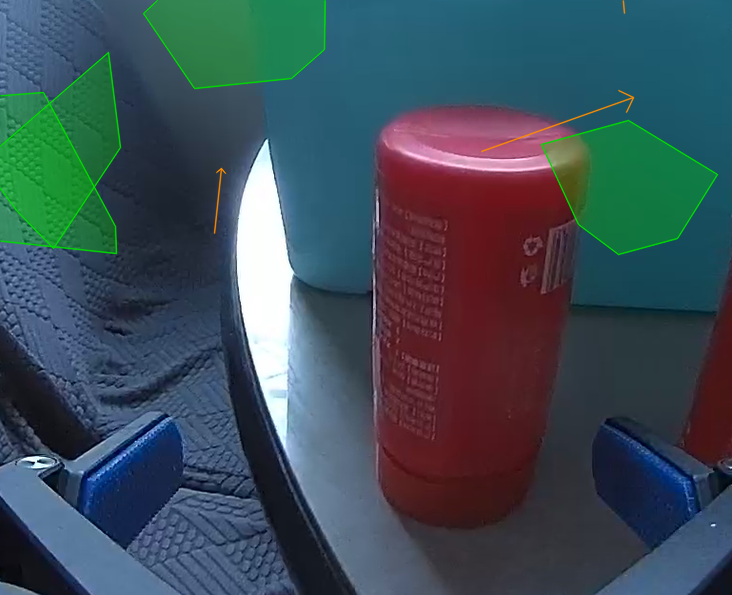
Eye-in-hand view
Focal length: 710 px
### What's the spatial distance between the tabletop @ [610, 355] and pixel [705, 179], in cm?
7.7 cm

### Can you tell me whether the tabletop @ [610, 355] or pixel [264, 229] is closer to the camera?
the tabletop @ [610, 355]

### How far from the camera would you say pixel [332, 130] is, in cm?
25.8 cm

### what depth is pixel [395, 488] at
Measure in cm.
20.4 cm

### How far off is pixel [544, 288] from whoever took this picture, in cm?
15.9 cm

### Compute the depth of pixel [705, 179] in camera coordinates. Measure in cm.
24.2 cm

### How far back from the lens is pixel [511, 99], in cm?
23.7 cm

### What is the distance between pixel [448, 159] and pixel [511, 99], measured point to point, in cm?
10.0 cm

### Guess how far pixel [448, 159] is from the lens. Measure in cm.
15.0 cm

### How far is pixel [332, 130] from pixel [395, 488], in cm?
13.0 cm

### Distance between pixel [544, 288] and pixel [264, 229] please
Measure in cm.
22.6 cm

